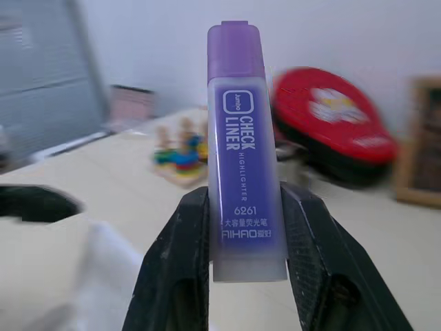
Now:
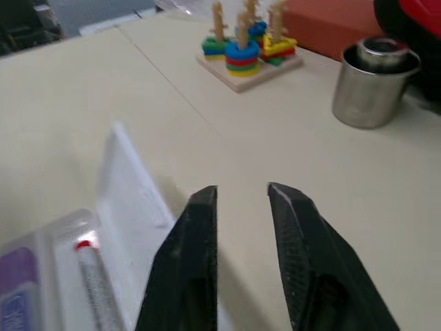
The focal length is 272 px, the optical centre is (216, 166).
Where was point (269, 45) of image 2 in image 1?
[205, 151]
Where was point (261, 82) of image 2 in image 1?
[203, 179]
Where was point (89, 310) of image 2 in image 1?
out of view
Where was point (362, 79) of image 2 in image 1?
[272, 166]
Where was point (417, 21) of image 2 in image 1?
[296, 126]
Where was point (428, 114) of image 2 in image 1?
[328, 185]
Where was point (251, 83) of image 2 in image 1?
[195, 180]
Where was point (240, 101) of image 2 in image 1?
hidden
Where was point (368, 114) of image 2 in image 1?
hidden
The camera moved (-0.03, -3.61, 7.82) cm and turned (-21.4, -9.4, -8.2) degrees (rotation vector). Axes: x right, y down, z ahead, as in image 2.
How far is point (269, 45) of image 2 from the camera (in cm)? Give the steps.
Same point in image 1: (205, 151)
Lens distortion: small
Corrected for the turn = (205, 151) rotated by (21.4, 9.4, 8.2) degrees = (262, 43)
Shift in x = 262 - 269 = -7 px, too small to triangulate
Depth by eye ≈ 42.3 cm
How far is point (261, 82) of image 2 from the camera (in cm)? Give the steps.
Same point in image 1: (203, 179)
Lens distortion: small
Corrected for the turn = (203, 179) rotated by (21.4, 9.4, 8.2) degrees = (255, 75)
Shift in y = 75 - 82 = -7 px, too small to triangulate
Depth by eye ≈ 41.7 cm
